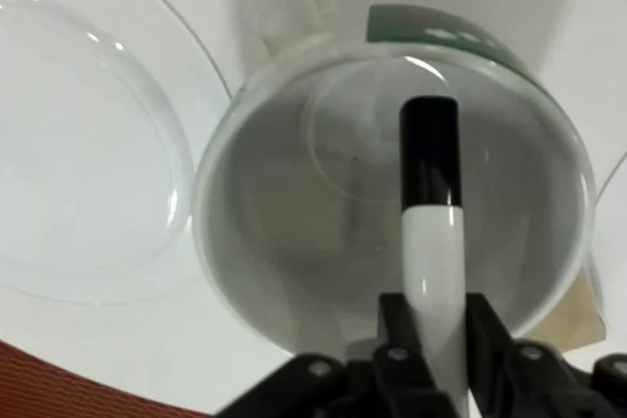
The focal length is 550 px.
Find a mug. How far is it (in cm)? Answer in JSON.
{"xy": [302, 229], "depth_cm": 20.8}
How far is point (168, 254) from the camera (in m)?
0.269
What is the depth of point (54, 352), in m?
0.323
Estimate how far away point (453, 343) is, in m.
0.152
